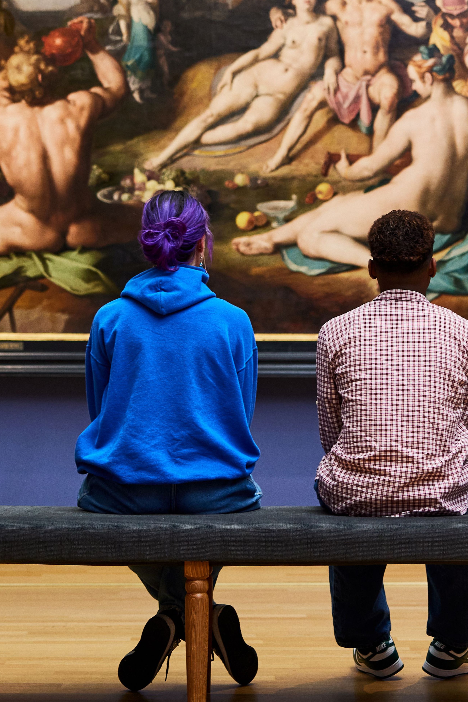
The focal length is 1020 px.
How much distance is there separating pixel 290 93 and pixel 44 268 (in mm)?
1899

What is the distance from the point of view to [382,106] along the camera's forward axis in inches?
251

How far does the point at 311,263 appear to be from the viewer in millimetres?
6415

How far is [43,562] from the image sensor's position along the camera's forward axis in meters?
3.26

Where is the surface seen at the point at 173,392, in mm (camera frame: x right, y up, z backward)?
(-193, -130, -3266)

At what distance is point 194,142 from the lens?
6.44m

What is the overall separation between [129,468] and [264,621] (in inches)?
69.2

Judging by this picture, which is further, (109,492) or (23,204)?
(23,204)

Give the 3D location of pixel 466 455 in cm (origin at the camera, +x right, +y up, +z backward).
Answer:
(75, -34, -329)

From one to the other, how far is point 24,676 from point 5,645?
0.53 m

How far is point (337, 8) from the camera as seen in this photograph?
20.9ft

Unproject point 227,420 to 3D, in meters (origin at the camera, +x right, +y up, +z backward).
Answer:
(-0.02, -0.22, -3.32)

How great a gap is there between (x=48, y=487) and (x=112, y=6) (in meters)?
3.06

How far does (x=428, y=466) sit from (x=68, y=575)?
130 inches

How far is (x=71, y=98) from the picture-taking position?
6.45m

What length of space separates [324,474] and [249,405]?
35 cm

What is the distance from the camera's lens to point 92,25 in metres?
6.43

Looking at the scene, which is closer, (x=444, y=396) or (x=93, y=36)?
(x=444, y=396)

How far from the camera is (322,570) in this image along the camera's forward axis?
5.95 m

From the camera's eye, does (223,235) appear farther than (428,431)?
Yes

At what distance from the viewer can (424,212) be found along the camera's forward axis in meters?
6.36
